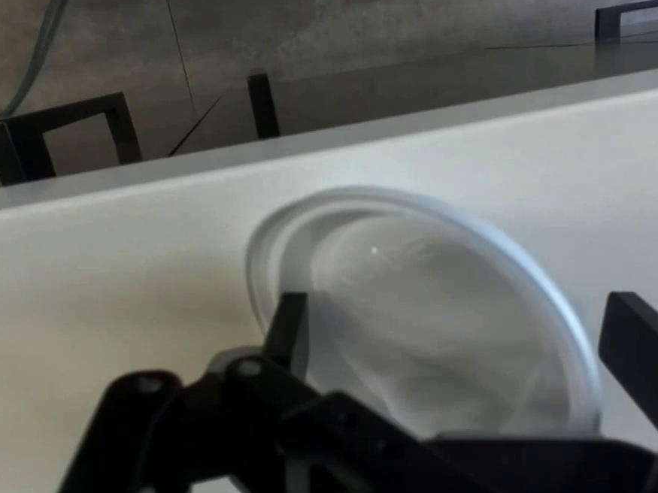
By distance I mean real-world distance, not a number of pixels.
distance between the spot at pixel [574, 316] and the spot at pixel [180, 182]:
12.0 centimeters
distance between the spot at pixel [625, 303] and the spot at pixel [78, 350]:
15.0 centimeters
distance between the spot at pixel [474, 313] and the spot at pixel [292, 294]:
5.6 centimeters
